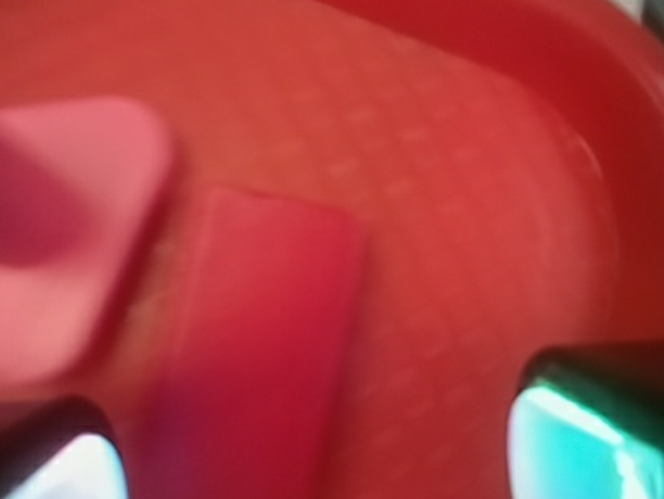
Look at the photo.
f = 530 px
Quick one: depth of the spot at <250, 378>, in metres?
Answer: 0.087 metres
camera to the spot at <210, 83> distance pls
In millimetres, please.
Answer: 100 millimetres
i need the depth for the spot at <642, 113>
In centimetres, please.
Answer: 10.2 centimetres
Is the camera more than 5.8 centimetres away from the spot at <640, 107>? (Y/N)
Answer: Y
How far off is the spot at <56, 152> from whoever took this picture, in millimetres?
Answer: 86 millimetres
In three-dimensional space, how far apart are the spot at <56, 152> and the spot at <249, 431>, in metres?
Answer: 0.057 metres
